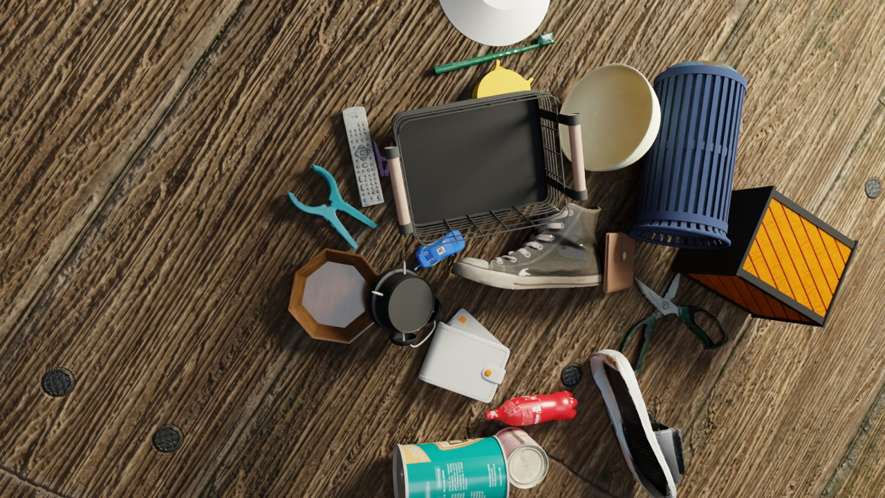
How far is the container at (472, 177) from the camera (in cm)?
82.9
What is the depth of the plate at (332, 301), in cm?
87.4
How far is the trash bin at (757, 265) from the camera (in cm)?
96.7
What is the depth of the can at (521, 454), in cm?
93.0
